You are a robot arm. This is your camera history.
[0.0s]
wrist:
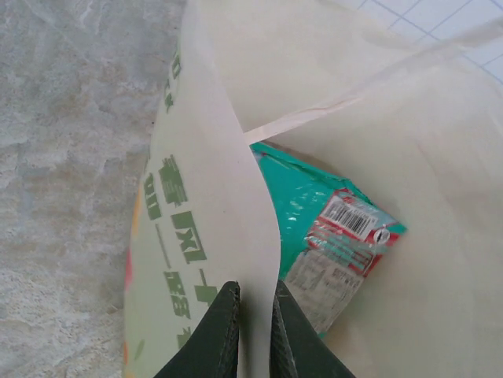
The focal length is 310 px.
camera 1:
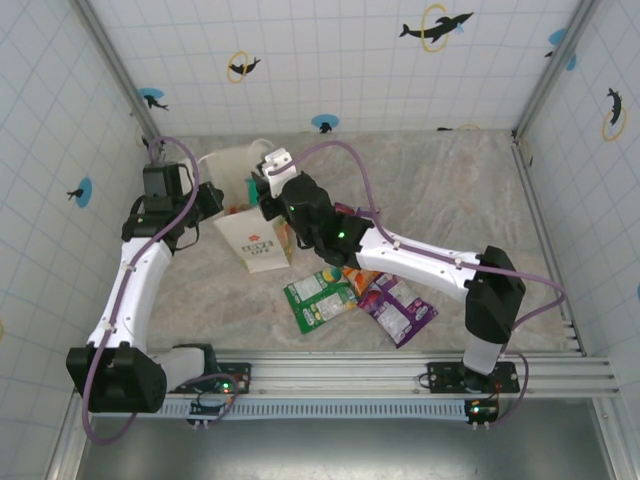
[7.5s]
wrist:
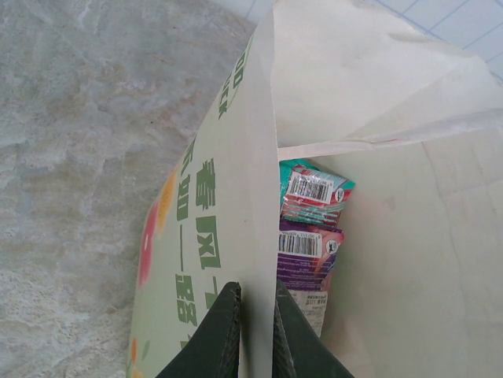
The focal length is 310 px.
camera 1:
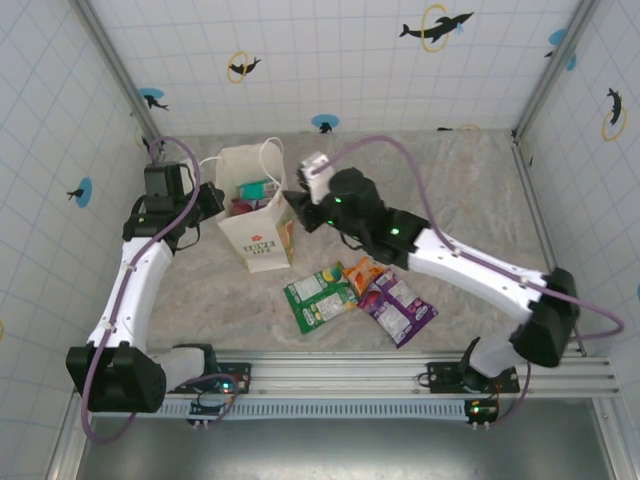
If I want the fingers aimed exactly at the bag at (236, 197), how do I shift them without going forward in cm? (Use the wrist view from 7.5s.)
left by 0.6 cm; up by 2.6 cm
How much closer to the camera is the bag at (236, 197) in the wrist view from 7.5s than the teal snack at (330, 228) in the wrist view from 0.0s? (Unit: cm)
10.9 cm
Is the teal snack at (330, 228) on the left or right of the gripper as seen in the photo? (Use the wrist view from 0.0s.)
right
